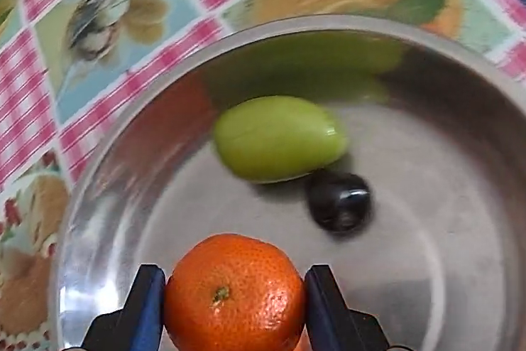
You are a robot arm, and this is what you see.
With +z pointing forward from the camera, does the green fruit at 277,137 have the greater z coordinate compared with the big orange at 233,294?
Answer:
Yes
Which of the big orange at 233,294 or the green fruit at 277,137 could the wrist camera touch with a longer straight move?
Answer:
The green fruit
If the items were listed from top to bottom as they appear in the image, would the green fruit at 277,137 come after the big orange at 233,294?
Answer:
No
